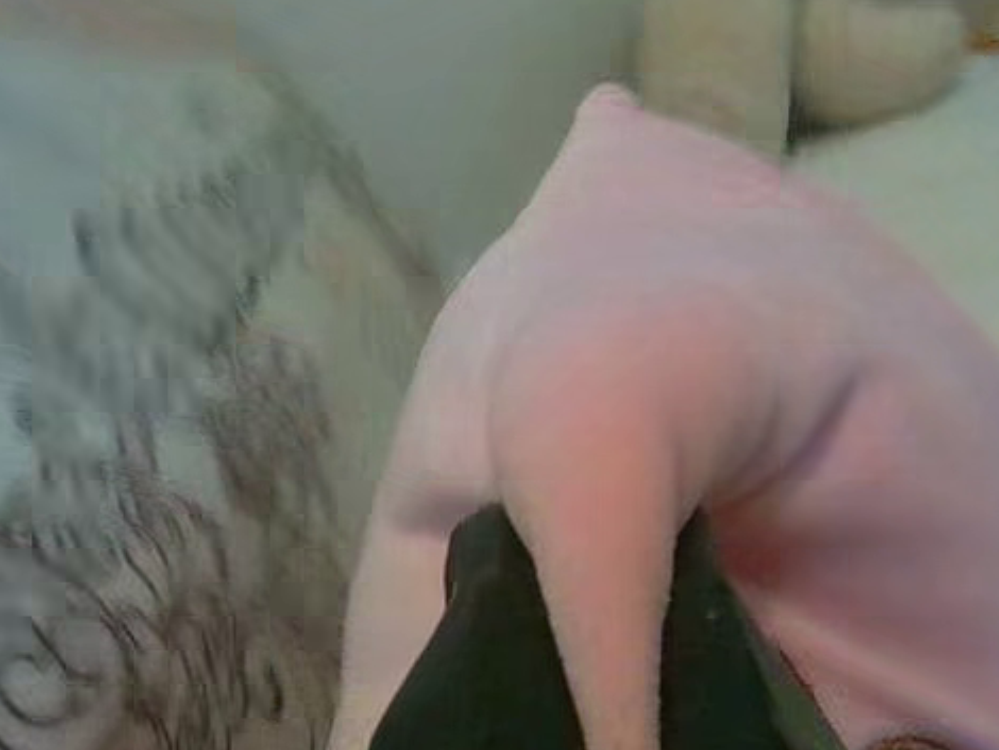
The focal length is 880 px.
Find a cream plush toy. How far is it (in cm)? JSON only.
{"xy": [759, 26], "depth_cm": 101.3}
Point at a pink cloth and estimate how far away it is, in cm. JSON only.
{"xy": [689, 330], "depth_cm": 8.7}
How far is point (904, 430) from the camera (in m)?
0.11
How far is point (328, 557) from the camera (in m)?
0.32
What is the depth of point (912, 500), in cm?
10.7
